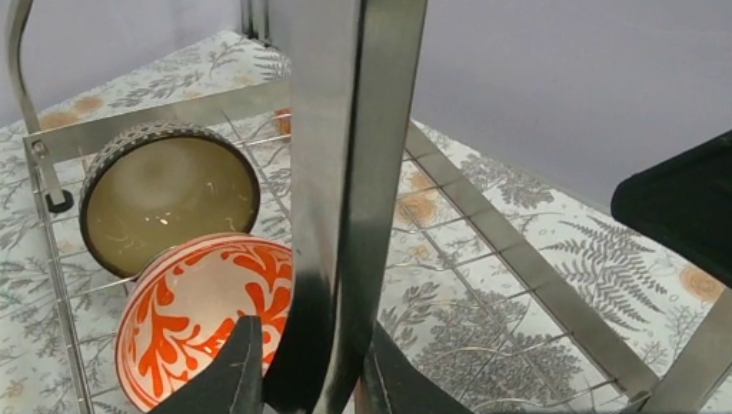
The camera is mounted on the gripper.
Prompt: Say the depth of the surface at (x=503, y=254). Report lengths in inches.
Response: 19.6 inches

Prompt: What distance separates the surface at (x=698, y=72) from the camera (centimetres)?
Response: 52.0 centimetres

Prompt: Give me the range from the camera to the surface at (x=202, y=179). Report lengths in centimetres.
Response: 38.8 centimetres

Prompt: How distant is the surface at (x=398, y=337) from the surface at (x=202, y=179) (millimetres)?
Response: 172 millimetres

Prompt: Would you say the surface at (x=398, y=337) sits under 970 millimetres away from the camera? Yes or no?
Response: yes

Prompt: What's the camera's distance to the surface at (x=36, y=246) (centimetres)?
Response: 46.3 centimetres

